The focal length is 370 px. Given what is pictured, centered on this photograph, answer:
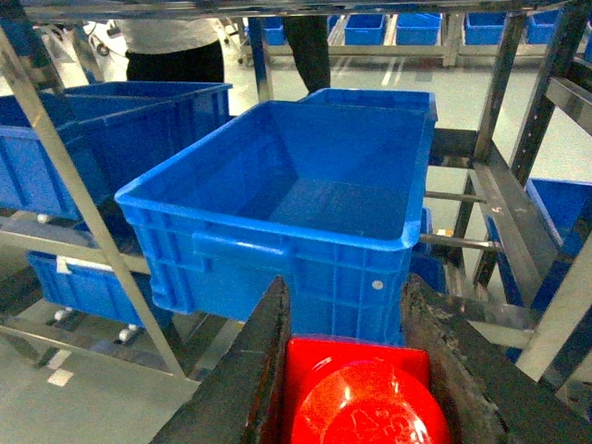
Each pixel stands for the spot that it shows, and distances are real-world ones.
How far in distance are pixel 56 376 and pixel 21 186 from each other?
2.685 feet

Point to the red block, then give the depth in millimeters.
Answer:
(356,393), 66 millimeters

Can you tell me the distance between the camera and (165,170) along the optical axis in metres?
0.464

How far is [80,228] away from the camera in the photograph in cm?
72.2

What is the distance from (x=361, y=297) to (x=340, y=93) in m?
0.879

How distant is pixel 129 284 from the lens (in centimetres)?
66.8

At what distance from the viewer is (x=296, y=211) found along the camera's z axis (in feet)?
2.277

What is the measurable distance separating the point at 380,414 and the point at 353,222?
603 millimetres

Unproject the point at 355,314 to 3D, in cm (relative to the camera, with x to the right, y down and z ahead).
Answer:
(5.4, 8.6, 37.5)

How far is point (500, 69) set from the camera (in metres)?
0.927

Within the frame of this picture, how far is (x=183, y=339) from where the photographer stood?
2.922ft

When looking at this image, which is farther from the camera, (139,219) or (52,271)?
(52,271)

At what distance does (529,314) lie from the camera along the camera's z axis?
1.557ft

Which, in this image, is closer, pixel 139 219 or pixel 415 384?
pixel 415 384

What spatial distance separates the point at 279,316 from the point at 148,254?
400 mm

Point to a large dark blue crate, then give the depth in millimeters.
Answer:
[304,194], 742 millimeters

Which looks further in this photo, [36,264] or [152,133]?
[36,264]

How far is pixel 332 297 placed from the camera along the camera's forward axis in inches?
14.50

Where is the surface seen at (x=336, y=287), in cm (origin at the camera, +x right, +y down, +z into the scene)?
(3.3, 5.5, 35.8)

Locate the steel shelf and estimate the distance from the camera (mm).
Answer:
[52,154], 503 mm
